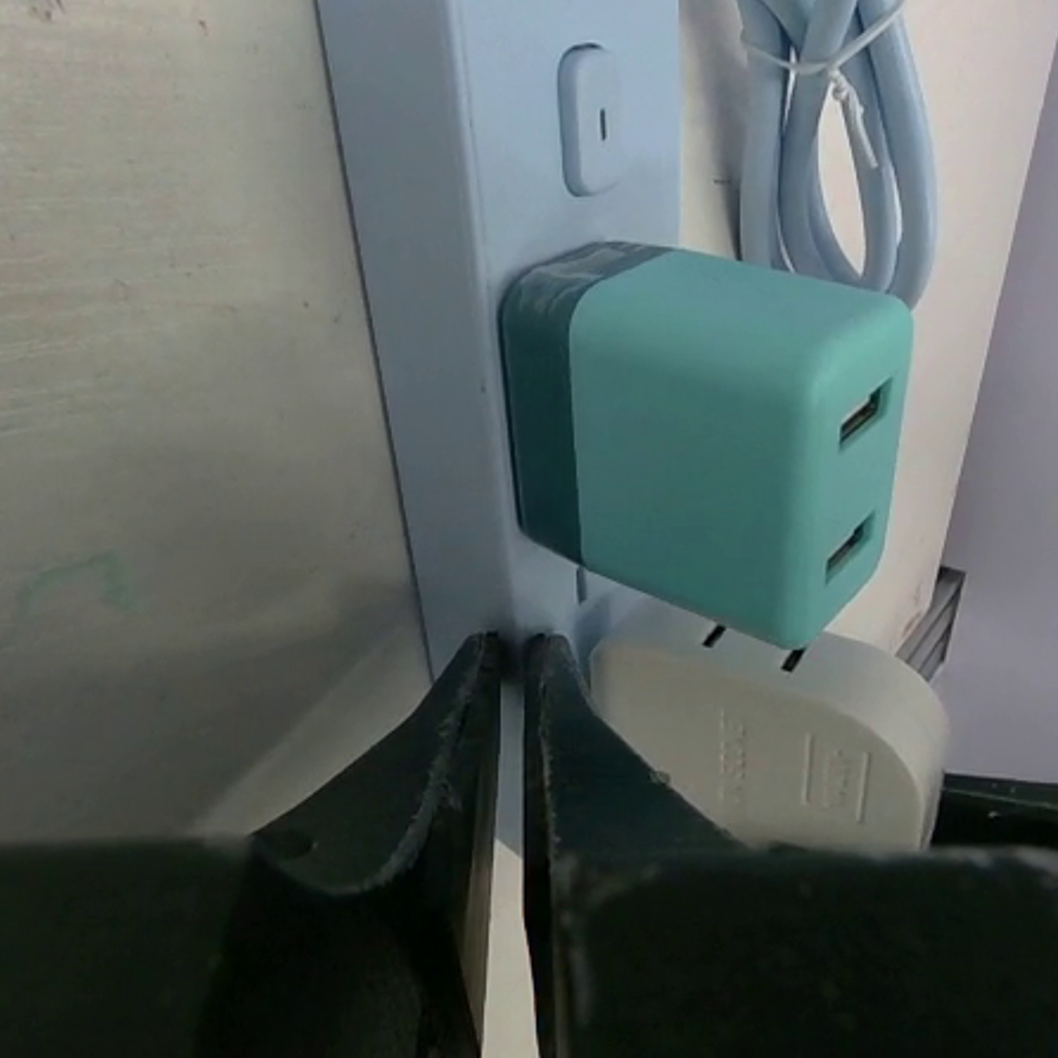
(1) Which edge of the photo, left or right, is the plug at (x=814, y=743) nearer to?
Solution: Right
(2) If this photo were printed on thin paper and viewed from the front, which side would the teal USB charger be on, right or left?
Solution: Right
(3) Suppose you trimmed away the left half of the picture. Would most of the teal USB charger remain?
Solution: Yes
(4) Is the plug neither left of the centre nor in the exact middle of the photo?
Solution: Yes
